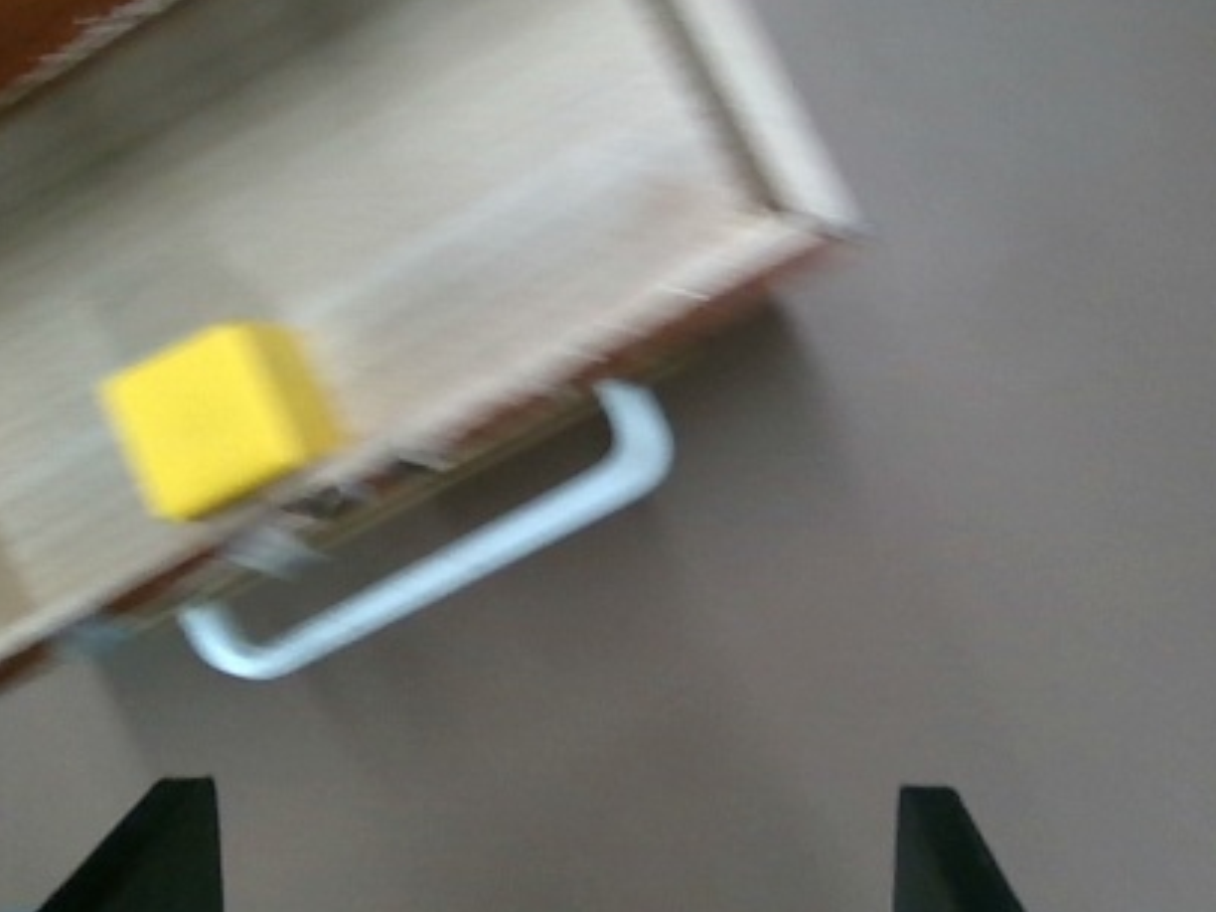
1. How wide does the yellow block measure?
0.061 m
